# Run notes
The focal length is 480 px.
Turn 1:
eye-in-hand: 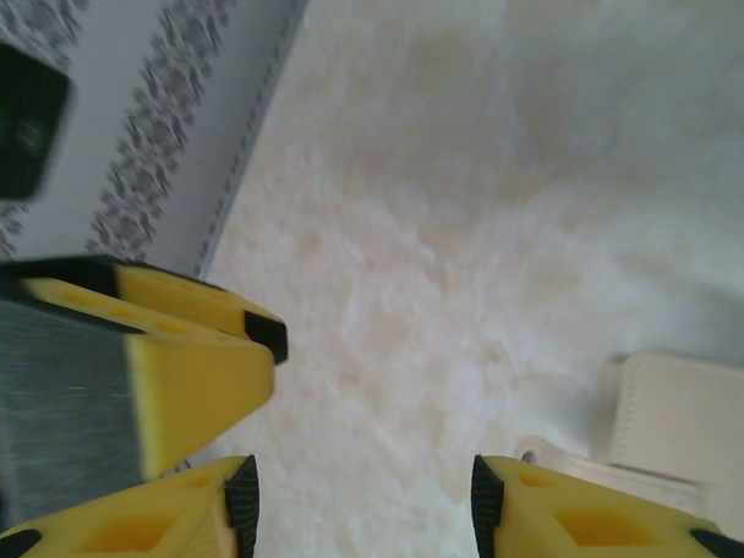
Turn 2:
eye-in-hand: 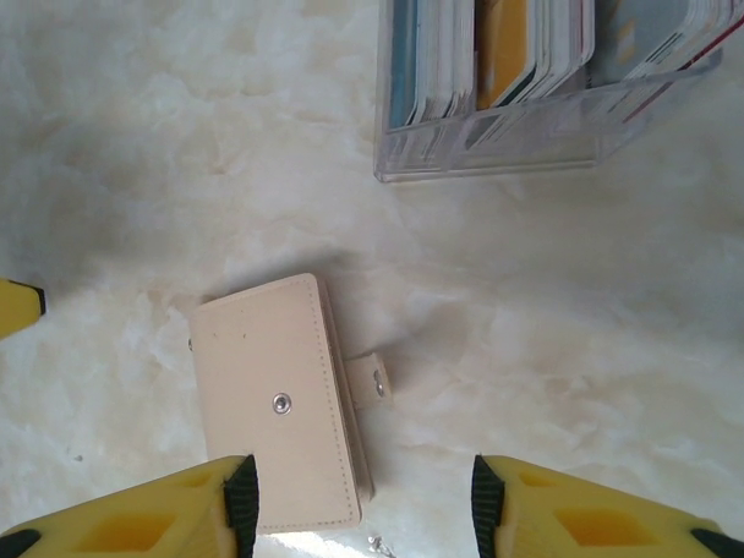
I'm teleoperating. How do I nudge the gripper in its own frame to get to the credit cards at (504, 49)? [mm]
Right by 45 mm, up by 77 mm, forward by 103 mm.
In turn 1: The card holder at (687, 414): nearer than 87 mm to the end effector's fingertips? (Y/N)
N.
